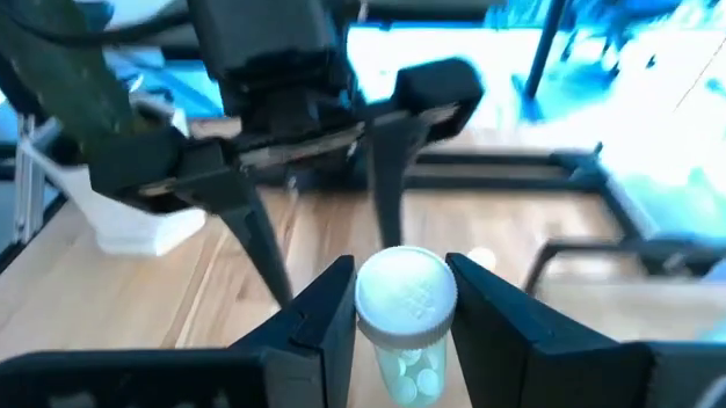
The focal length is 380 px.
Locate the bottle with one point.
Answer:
[405,314]

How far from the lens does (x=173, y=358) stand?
3.5 centimetres

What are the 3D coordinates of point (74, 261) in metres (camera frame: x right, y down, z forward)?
(-0.333, 0.066, 0.433)

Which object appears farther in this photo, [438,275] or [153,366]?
[438,275]

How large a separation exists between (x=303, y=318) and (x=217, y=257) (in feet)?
1.329

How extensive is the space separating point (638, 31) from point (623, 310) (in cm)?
378.1

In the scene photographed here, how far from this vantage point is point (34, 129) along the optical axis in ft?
1.512

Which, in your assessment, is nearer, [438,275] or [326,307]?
[326,307]

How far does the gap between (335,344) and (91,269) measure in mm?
469

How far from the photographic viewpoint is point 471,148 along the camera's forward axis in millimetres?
591

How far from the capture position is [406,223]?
47.9 cm

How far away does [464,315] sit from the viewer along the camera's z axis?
85 millimetres

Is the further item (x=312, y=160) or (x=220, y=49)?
(x=312, y=160)

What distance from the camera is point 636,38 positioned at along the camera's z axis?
3038mm

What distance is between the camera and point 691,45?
119.88 inches

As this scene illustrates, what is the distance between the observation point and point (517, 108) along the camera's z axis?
2437mm

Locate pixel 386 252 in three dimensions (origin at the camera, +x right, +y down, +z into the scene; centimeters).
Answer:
(0.6, 1.2, 9.7)

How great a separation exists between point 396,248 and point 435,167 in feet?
1.536
